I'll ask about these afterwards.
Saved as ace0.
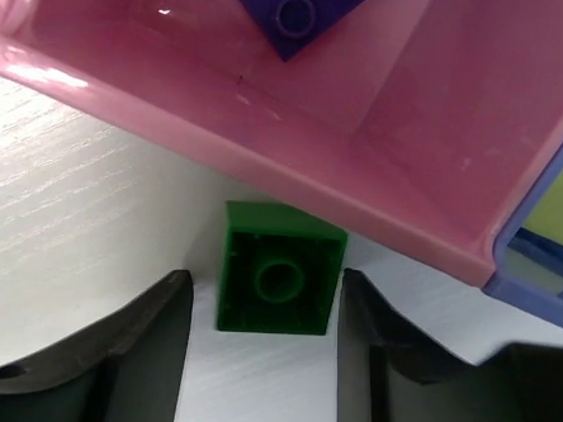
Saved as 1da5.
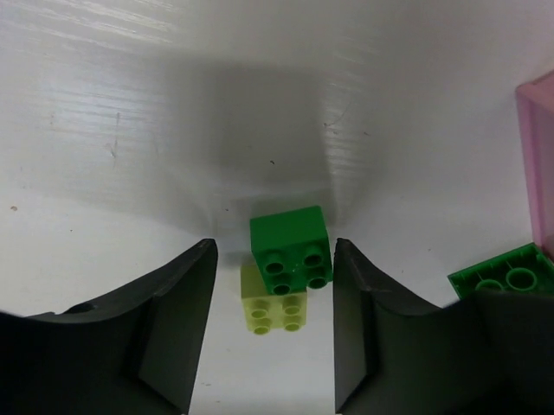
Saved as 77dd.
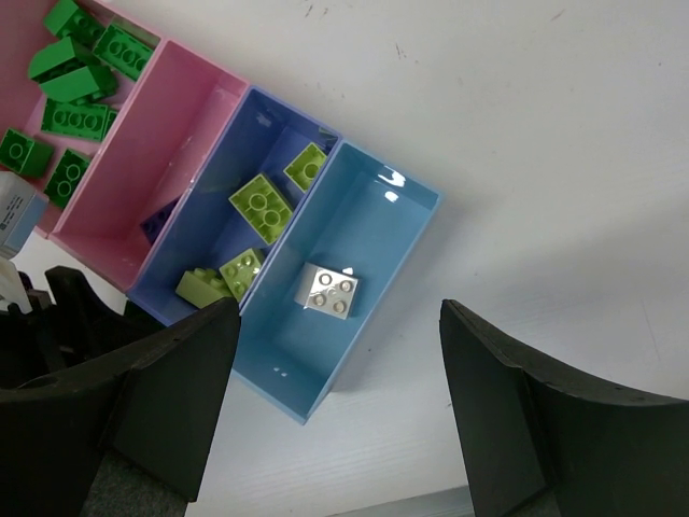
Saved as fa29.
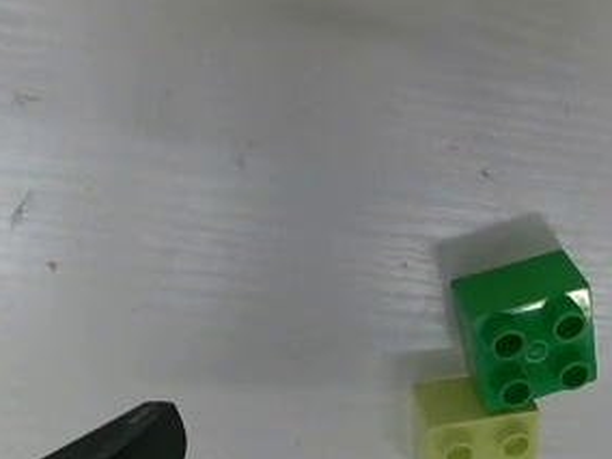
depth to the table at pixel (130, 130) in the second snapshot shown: 11.6 cm.
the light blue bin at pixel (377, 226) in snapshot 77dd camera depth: 32.8 cm.
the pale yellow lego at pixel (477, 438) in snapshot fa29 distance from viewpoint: 21.9 cm.
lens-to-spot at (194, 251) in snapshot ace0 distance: 14.8 cm.
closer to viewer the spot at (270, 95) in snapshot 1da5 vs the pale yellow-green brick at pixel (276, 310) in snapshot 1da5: The spot at (270, 95) in snapshot 1da5.
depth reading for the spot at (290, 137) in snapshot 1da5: 12.4 cm.
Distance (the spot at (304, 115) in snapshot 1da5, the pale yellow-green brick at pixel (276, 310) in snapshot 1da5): 9.5 cm.
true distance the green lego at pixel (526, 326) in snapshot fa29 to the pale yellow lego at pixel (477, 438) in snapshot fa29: 3.7 cm.
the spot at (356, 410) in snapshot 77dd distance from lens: 32.8 cm.
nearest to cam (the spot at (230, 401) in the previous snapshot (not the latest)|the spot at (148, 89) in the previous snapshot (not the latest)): The spot at (148, 89) in the previous snapshot (not the latest).
